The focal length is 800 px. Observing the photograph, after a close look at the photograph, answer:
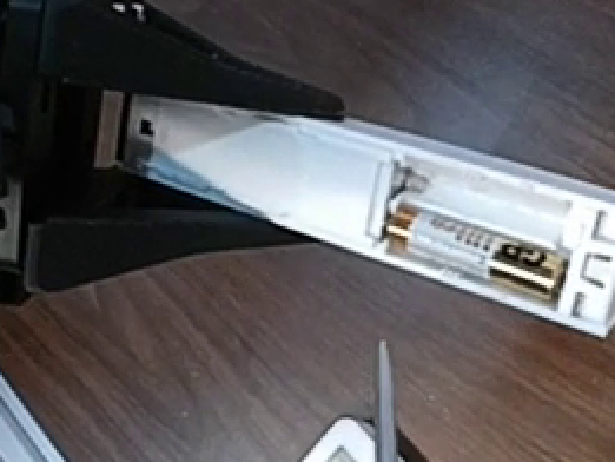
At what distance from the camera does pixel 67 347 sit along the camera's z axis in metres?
0.478

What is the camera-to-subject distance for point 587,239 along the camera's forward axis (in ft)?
0.541

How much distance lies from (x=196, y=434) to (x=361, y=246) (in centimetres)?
24.9

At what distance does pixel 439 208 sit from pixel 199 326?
0.867ft

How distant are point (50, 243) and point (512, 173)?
11.2 cm

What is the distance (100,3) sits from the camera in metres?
0.182

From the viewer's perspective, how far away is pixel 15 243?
0.191m

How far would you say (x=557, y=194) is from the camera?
169 mm

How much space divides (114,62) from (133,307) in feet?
0.951

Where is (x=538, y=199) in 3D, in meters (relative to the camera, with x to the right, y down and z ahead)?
(0.051, -0.007, 0.172)

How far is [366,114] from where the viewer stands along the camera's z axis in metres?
0.404

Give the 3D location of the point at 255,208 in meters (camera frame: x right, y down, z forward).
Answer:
(-0.014, -0.006, 0.210)

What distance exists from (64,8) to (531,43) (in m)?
0.252

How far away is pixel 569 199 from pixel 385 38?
26.2 centimetres

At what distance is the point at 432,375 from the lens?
1.144 ft

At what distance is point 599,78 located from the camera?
0.342 m

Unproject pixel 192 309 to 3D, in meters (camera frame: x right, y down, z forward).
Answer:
(-0.063, 0.043, 0.432)

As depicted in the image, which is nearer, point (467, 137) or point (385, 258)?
point (385, 258)

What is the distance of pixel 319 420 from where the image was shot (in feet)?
1.224
